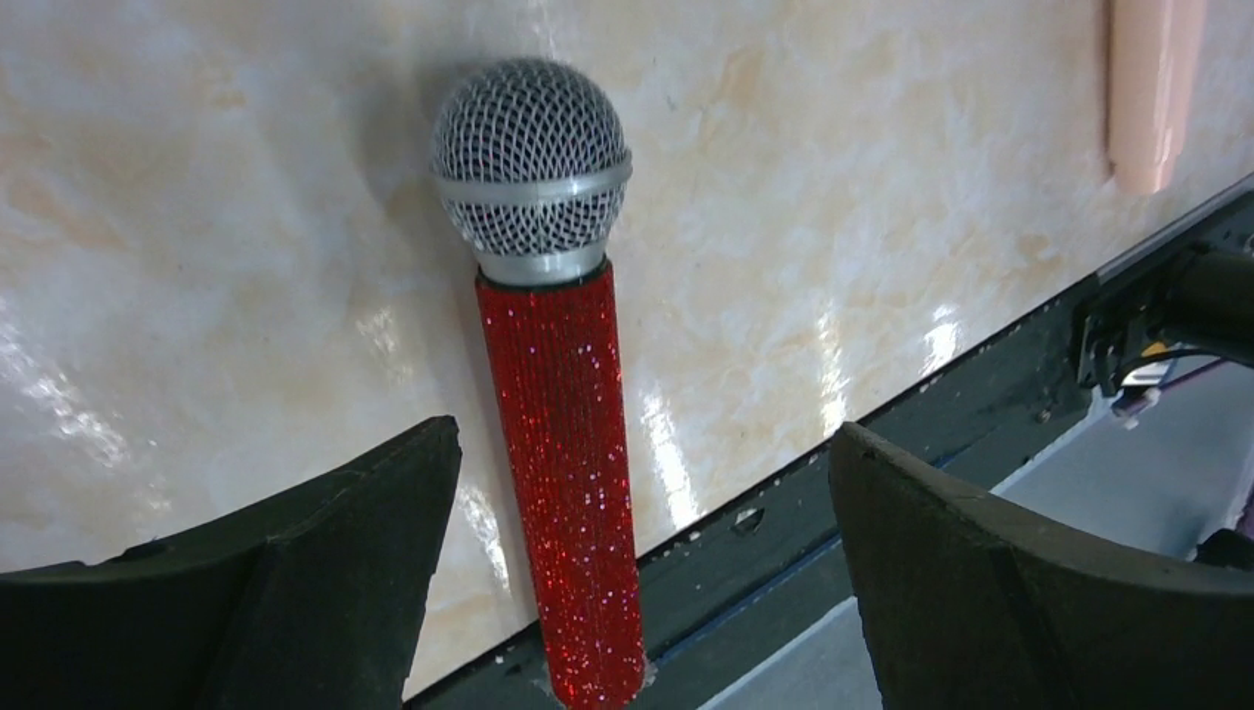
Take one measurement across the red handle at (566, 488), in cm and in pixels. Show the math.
Real size ≈ 3.7 cm
Opposite edges: (517, 495), (628, 481)
Apparent size = √((628 - 517)² + (495 - 481)²) = 112 px
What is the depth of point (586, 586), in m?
0.22
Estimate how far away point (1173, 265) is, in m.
0.41
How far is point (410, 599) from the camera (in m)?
0.12
